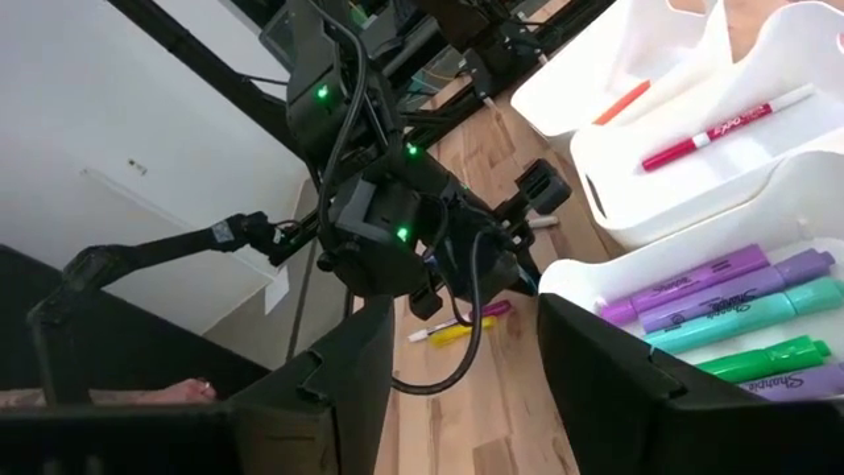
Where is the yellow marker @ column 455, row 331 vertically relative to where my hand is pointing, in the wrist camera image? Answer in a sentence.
Nudge it 201 mm down.

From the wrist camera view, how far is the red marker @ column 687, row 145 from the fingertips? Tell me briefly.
372 mm in a straight line.

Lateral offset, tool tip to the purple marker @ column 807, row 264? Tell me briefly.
For the purple marker @ column 807, row 264: 228 mm right.

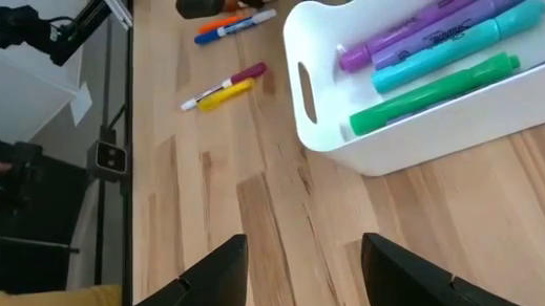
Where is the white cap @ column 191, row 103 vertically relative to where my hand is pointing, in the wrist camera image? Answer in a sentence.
Nudge it 4 mm up.

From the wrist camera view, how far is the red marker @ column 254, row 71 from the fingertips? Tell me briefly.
319 mm in a straight line.

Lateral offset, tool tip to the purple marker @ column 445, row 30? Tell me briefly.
For the purple marker @ column 445, row 30: 119 mm right.

